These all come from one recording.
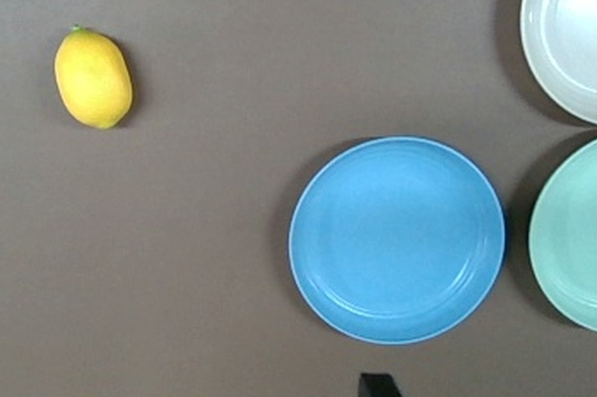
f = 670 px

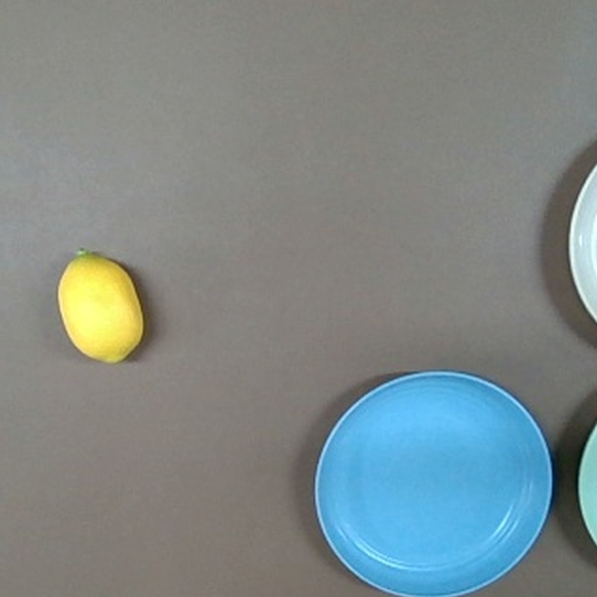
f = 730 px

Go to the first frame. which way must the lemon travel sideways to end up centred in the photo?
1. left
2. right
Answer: 2
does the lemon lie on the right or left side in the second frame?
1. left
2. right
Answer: 1
